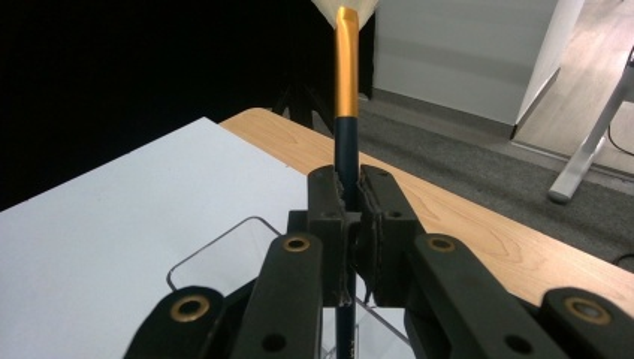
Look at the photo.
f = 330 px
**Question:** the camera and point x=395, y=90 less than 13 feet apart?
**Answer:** yes

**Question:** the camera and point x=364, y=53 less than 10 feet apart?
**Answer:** yes

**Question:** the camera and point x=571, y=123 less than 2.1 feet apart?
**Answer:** no

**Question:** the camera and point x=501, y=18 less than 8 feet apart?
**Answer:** yes

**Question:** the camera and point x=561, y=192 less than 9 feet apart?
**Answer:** yes

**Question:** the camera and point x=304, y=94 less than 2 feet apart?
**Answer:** no

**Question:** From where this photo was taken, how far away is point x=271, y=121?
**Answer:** Point x=271, y=121 sits about 1.7 feet away.

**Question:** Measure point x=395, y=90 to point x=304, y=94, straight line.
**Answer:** Around 2.1 feet.

